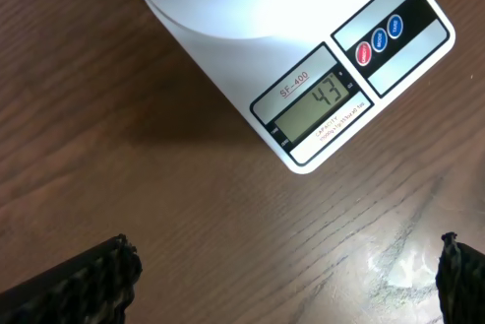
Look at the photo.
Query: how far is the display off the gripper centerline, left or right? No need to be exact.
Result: right by 2 centimeters
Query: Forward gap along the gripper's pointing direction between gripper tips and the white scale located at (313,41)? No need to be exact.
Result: 15 centimeters
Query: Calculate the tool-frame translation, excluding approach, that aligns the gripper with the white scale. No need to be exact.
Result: right by 2 centimeters; up by 4 centimeters
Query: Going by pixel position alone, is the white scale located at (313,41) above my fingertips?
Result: yes
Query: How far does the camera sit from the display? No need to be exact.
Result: 22 centimeters
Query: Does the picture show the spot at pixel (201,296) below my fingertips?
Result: yes
